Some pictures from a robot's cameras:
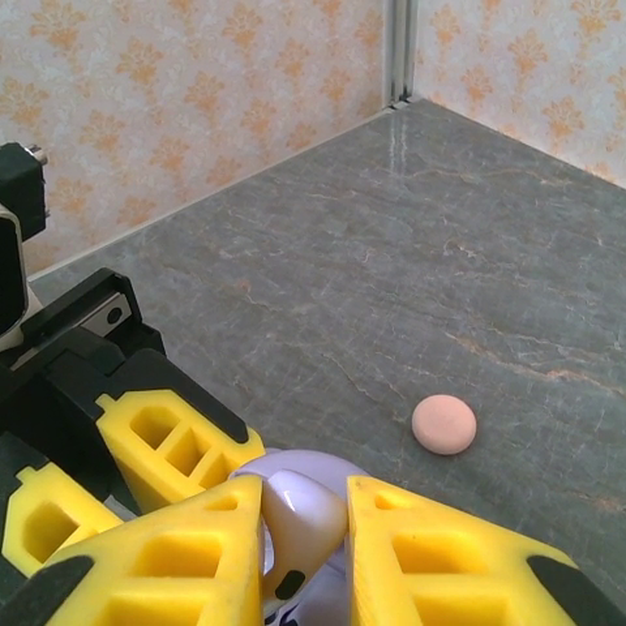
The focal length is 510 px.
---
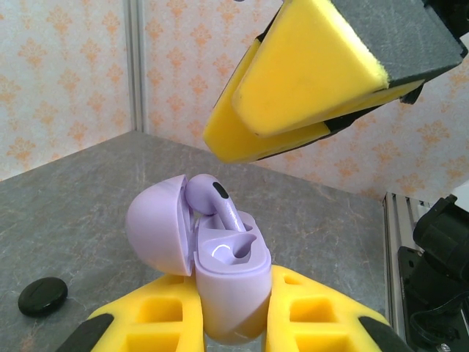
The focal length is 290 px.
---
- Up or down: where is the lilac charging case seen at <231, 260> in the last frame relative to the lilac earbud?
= down
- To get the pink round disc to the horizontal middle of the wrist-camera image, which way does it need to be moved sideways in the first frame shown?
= left
